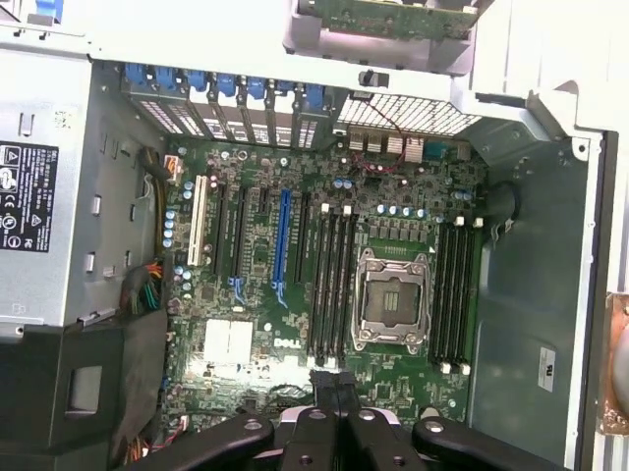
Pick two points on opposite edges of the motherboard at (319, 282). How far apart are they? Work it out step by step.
Actual size: about 30.8 cm
Edge pixels: (171, 282), (476, 283)
Size in pixels = sqrt((476 - 171)^2 + (283 - 282)^2) = 305 px
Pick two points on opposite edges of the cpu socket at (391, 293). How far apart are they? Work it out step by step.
Actual size: about 8.2 cm
Edge pixels: (389, 342), (394, 260)
Size in pixels = sqrt((394 - 389)^2 + (342 - 260)^2) = 82 px
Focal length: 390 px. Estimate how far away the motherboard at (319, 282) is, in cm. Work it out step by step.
Distance from the camera = focal length * actual size / size in pixels = 390 * 30.8 / 305 = 39.4 cm
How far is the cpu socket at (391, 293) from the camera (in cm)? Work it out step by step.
Distance from the camera = focal length * actual size / size in pixels = 390 * 8.2 / 82 = 39.0 cm
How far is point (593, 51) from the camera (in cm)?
43.8
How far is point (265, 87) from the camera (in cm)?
27.3
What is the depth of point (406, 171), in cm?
39.6
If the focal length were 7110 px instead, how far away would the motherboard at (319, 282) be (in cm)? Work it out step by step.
Distance from the camera = focal length * actual size / size in pixels = 7110 * 30.8 / 305 = 718.0 cm
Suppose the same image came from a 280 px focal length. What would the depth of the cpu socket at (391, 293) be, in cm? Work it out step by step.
Distance from the camera = focal length * actual size / size in pixels = 280 * 8.2 / 82 = 28.0 cm
